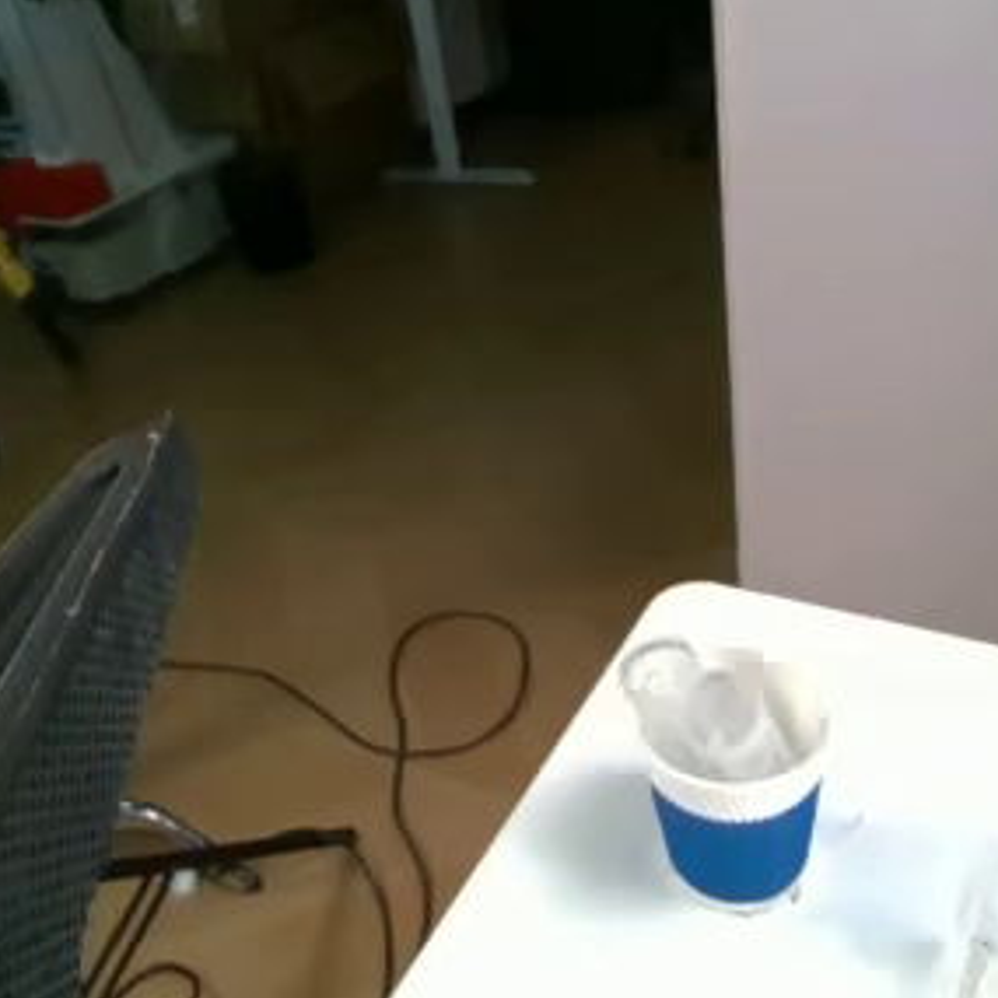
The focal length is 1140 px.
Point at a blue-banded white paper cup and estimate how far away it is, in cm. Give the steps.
Pixel: (737, 824)
Edges: (649, 767), (819, 795)
Apparent size = √((819 - 649)² + (795 - 767)²) = 172 px
Real size ≈ 6.4 cm
Depth = focal length · real size / apparent size = 1140 · 6.4 / 172 = 42.4 cm
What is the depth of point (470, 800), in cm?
152.3
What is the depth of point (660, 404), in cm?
224.2
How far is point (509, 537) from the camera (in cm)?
196.9
